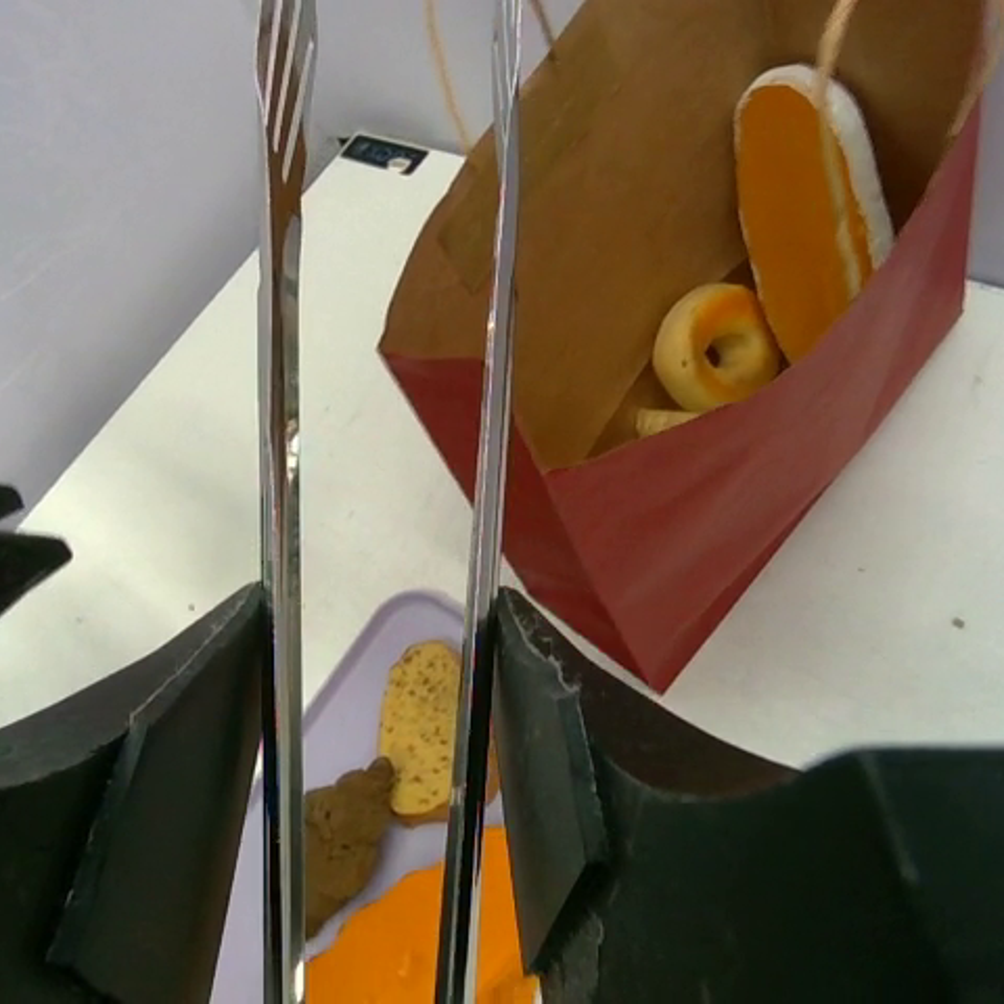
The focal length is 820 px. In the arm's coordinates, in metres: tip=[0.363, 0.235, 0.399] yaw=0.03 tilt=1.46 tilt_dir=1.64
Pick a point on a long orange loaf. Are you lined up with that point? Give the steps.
Long orange loaf: pixel (802, 178)
Where the gripper would land if lowered straight down: (664, 886)
Offset right in the image ≈ 0.149 m
Offset up in the image ≈ 0.339 m
Image right, in the arm's axes = (cos(yaw), sin(yaw)) = (cos(0.03), sin(0.03)) = (1.000, 0.030)
Image up, in the arm's axes = (-sin(yaw), cos(yaw)) = (-0.030, 1.000)
Move = offset right × image right + offset up × image up = 0.149 × (1.000, 0.030) + 0.339 × (-0.030, 1.000) = (0.139, 0.343) m
Target = tip + move = (0.363, 0.235) + (0.139, 0.343) = (0.502, 0.578) m
Distance to move = √(0.139² + 0.343²) = 0.370 m
Lined up (within 0.02 m)? 0.370 ≥ 0.02, so no
